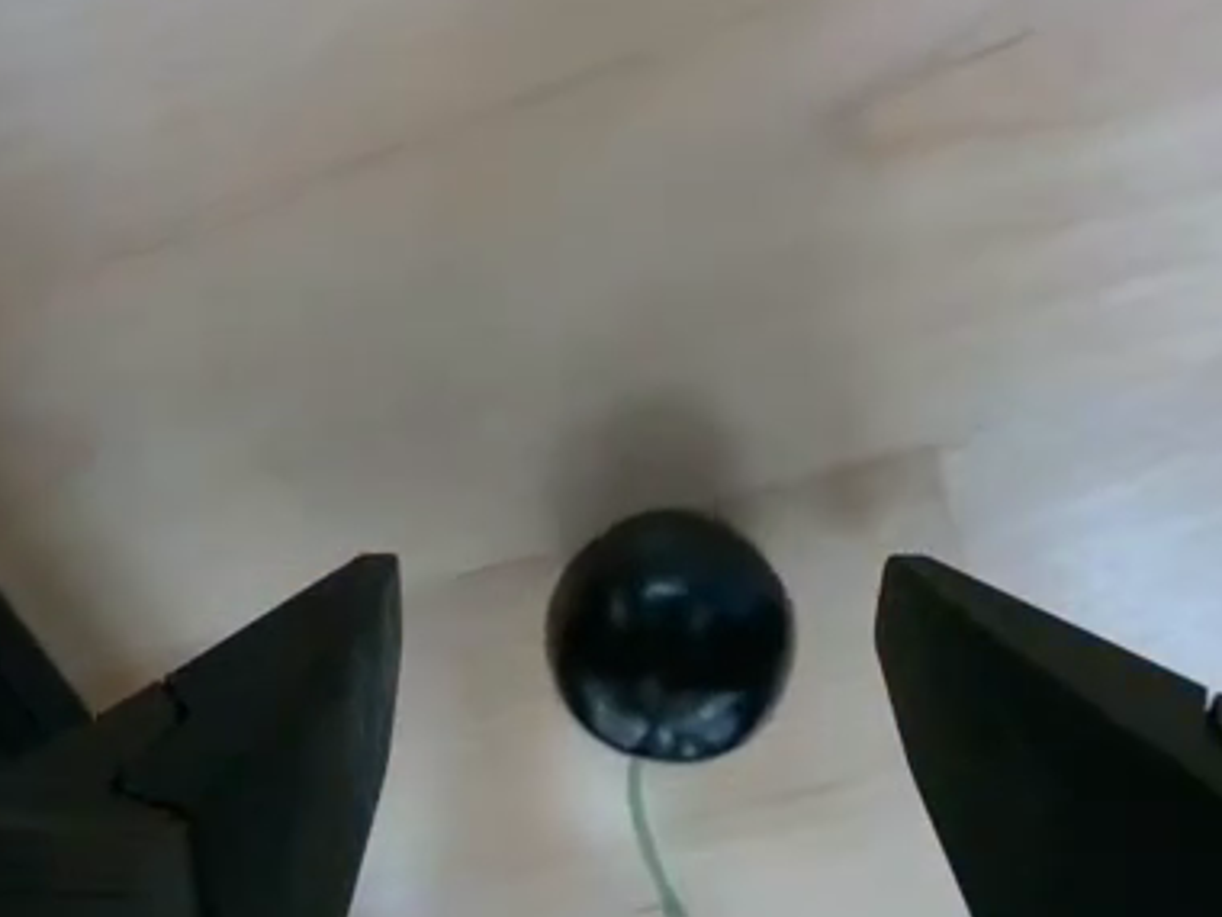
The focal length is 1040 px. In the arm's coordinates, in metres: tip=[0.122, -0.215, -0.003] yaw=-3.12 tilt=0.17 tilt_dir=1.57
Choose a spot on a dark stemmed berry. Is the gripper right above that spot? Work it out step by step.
Dark stemmed berry: at (670, 638)
Where the gripper would land: (613, 594)
Error right in the picture ~ 0.005 m
Error up in the picture ~ -0.003 m
Picture right, in the arm's axes = (cos(yaw), sin(yaw)) = (cos(-3.12), sin(-3.12)) = (-1.000, -0.022)
Picture up, in the arm's axes = (-sin(yaw), cos(yaw)) = (0.022, -1.000)
Move = error right * picture right + error up * picture up = 0.005 * (-1.000, -0.022) + (-0.003) * (0.022, -1.000) = (-0.005, 0.003) m
New position = tip + move = (0.122, -0.215) + (-0.005, 0.003) = (0.117, -0.212) m
Distance to move = sqrt((-0.005)**2 + 0.003**2) = 0.006 m
Lined up (within 0.02 m)? 0.006 < 0.02, so yes
